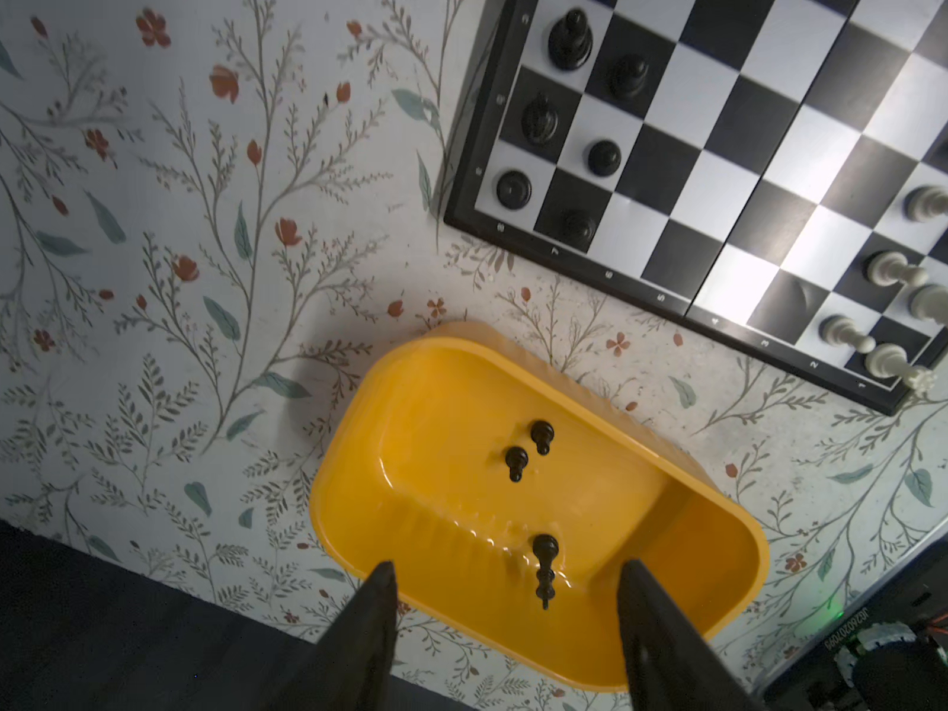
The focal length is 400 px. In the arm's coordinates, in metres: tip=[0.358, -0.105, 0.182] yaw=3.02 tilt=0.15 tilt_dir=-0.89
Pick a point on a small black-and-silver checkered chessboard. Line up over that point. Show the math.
Small black-and-silver checkered chessboard: pixel (804, 109)
Where the gripper would land: (530, 351)
Offset right in the image ≈ 0.125 m
Offset up in the image ≈ 0.116 m
Image right, in the arm's axes = (cos(yaw), sin(yaw)) = (cos(3.02), sin(3.02)) = (-0.993, 0.121)
Image up, in the arm's axes = (-sin(yaw), cos(yaw)) = (-0.121, -0.993)
Move = offset right * image right + offset up * image up = 0.125 * (-0.993, 0.121) + 0.116 * (-0.121, -0.993) = (-0.138, -0.100) m
New position = tip + move = (0.358, -0.105) + (-0.138, -0.100) = (0.220, -0.205) m
Length of the move = sqrt((-0.138)^2 + (-0.100)^2) = 0.170 m
Lined up before the move (within 0.02 m)? 0.170 >= 0.02, so no
